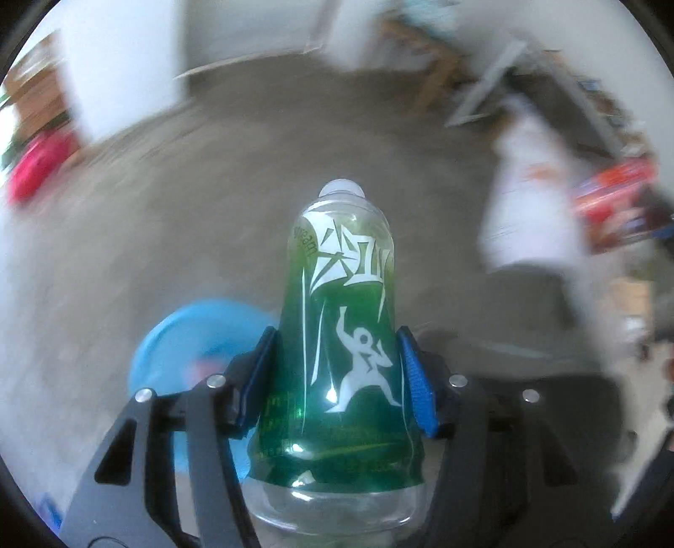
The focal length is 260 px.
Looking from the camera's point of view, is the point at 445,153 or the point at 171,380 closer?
the point at 171,380

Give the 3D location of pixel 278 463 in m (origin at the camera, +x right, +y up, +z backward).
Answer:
(-0.020, -0.064, -0.065)

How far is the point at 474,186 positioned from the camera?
1041 mm

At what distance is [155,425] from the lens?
49 mm

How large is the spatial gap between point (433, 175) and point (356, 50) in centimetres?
85.8

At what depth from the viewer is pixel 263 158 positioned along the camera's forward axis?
0.73 metres

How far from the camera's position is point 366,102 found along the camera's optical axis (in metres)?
1.04

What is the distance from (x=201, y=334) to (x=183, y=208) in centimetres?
43.2

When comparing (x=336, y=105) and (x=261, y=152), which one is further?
(x=336, y=105)

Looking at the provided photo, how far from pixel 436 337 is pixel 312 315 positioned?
67.5cm

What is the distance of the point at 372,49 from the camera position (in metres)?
1.05

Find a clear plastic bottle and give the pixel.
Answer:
[343,337]

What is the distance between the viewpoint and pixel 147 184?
1.909 ft

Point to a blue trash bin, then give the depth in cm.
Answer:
(185, 342), 32.3 cm

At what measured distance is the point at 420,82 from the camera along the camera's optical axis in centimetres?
138.5

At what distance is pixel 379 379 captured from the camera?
8.7 centimetres

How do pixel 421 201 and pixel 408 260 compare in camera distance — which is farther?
pixel 421 201

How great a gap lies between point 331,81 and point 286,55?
372 millimetres

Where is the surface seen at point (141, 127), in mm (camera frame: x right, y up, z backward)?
(-726, 517, -638)

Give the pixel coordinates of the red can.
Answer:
[611, 210]
